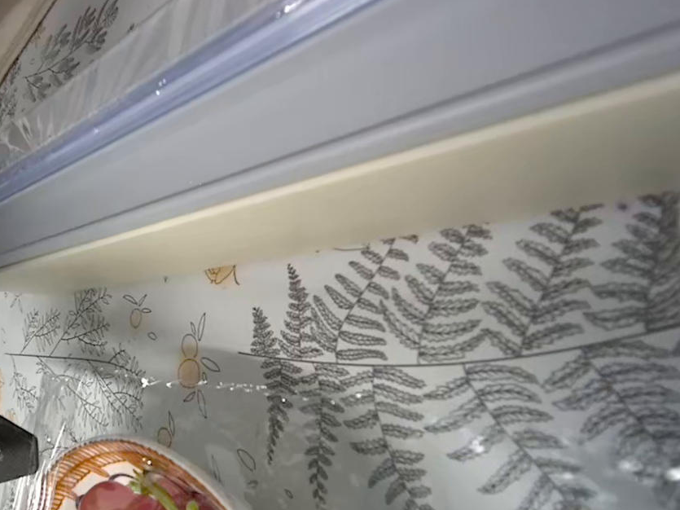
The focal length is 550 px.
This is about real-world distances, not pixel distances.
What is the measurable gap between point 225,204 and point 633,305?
86 millimetres

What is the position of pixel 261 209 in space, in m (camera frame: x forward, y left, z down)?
(0.123, 0.018, -0.009)

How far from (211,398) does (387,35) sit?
13.7 centimetres

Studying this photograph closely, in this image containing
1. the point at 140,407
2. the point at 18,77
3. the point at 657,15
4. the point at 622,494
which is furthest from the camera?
the point at 18,77

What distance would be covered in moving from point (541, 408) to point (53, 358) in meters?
0.24

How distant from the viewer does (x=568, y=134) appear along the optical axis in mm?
96

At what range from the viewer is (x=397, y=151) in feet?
0.33

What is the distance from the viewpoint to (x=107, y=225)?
14.3 centimetres

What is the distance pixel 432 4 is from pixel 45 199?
0.12 meters

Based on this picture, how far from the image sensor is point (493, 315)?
0.15 m

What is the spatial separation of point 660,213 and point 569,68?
2.31 inches

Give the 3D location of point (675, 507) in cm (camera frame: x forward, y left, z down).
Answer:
(12.4, -6.2, 4.7)

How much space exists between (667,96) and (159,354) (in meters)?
0.18

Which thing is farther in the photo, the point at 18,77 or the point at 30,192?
the point at 18,77

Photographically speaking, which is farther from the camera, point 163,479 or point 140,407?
point 140,407

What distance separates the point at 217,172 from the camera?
119 mm

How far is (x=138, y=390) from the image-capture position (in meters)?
0.22

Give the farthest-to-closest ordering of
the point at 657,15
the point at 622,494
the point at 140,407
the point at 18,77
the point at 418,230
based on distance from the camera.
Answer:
1. the point at 18,77
2. the point at 140,407
3. the point at 418,230
4. the point at 622,494
5. the point at 657,15

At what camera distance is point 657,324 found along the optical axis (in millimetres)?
131

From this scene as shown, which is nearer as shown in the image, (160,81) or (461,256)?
(160,81)

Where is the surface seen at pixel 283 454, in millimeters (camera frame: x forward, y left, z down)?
(175, 18, 60)

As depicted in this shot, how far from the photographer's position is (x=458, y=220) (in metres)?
0.15

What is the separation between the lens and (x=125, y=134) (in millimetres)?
138
